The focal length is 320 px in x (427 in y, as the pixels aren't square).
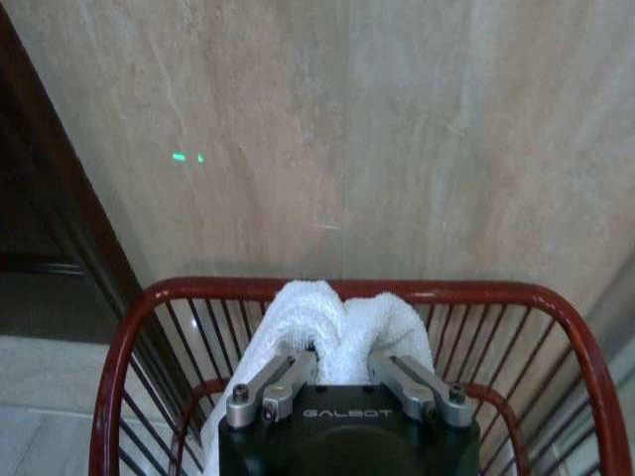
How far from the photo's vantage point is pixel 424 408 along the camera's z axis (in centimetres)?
12.5

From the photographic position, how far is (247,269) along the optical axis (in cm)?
32.3

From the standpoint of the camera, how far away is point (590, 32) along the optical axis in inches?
7.64

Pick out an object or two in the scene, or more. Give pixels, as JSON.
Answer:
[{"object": "white towel", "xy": [343, 318]}, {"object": "hamper", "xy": [129, 326]}]
